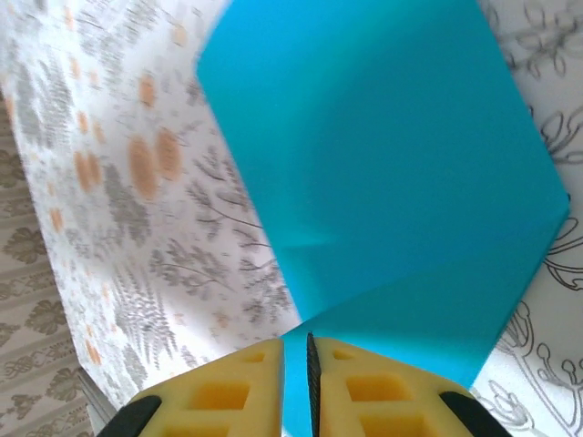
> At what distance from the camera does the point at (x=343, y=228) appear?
It's about 0.116 meters away.
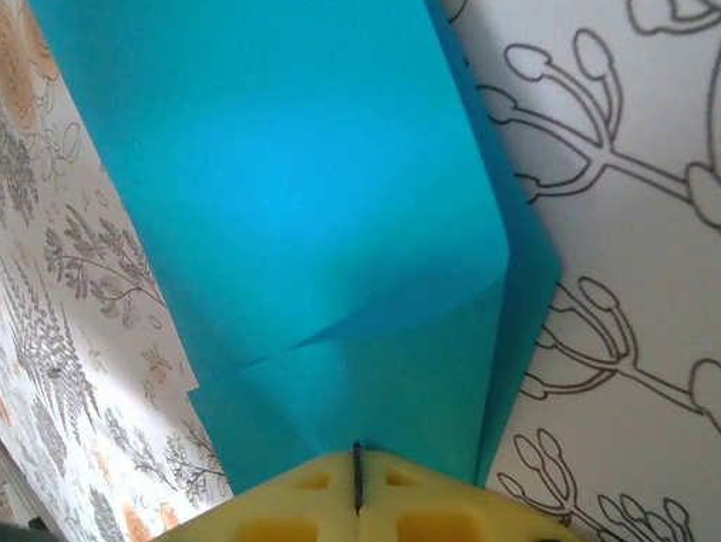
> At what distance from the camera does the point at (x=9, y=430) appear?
It's about 0.490 meters away.
